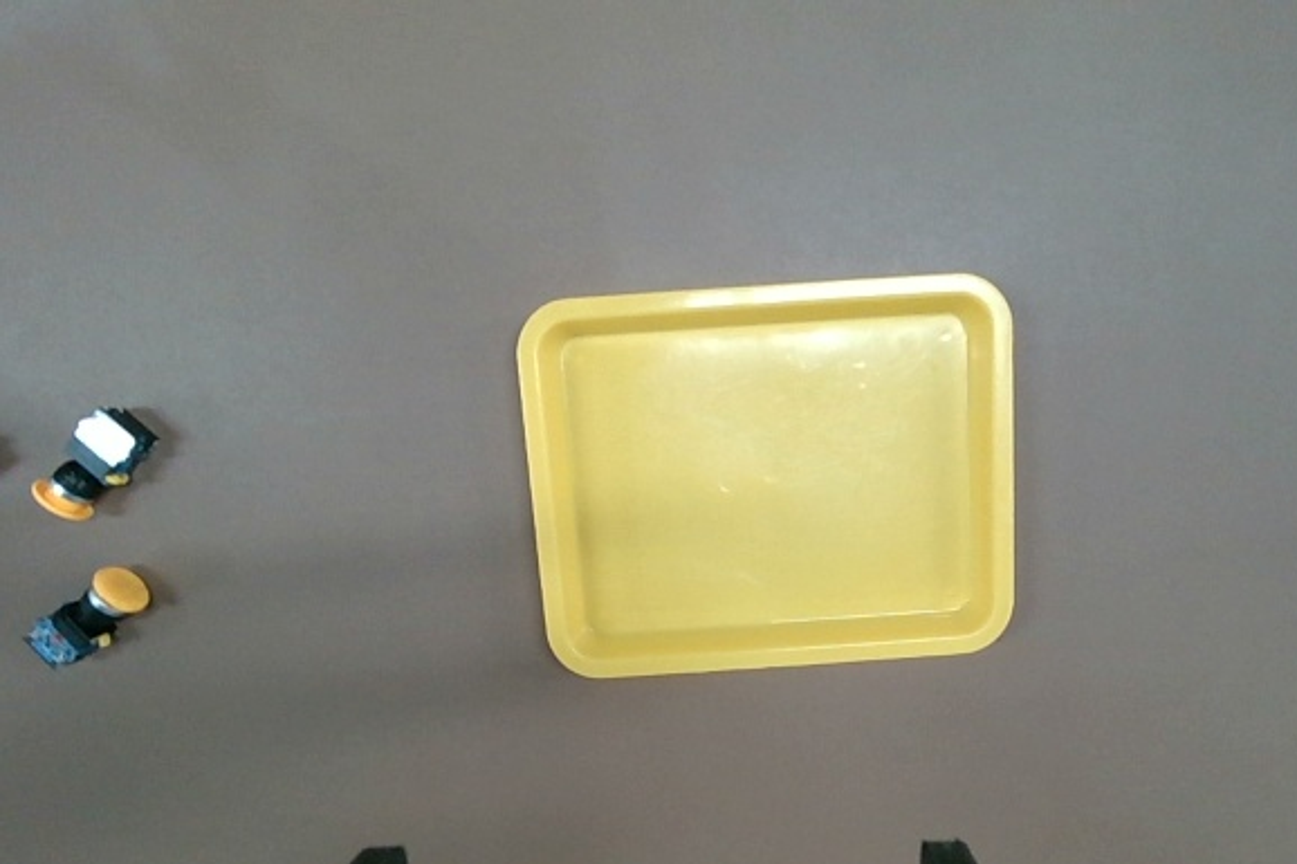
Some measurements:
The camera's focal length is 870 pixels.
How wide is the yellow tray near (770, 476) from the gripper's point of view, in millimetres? 339
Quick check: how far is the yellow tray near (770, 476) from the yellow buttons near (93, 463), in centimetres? 46.8
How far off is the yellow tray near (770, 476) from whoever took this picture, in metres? 0.626
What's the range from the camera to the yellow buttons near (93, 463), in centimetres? 59.0
